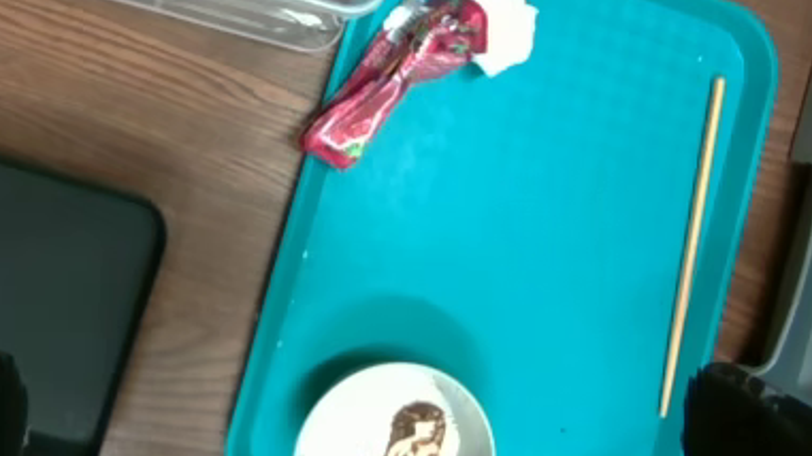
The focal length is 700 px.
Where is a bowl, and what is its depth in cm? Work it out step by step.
Position in the image: (344, 433)
Edges: (297, 444), (493, 444)
Apparent size = 493 − 297 = 196 px
Physical size ≈ 12.1 cm
Depth = focal length × physical size / apparent size = 700 × 12.1 / 196 = 43.2 cm
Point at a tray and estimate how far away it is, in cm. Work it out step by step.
Position in the image: (476, 261)
Edges: (295, 195), (721, 301)
Apparent size = √((721 − 295)² + (301 − 195)²) = 439 px
Physical size ≈ 30.5 cm
Depth = focal length × physical size / apparent size = 700 × 30.5 / 439 = 48.6 cm
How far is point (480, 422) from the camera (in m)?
0.43
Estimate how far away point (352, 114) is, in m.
0.43
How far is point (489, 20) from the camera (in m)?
0.44
